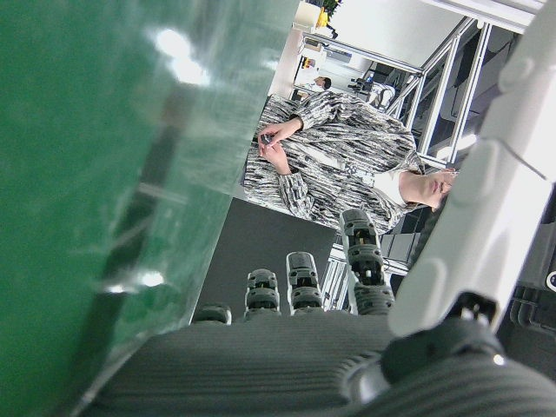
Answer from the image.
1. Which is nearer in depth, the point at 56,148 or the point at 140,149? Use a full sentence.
Between the point at 56,148 and the point at 140,149, the one closer to the camera is the point at 56,148.
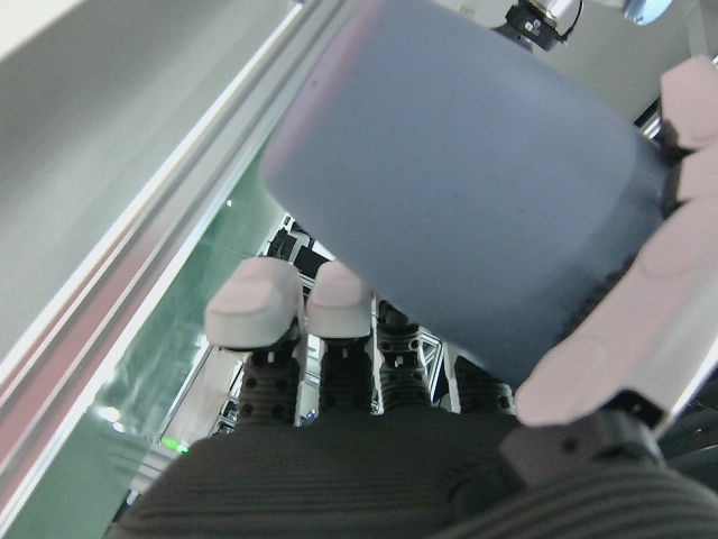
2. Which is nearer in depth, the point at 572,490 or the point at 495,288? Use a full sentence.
Between the point at 572,490 and the point at 495,288, the one closer to the camera is the point at 572,490.
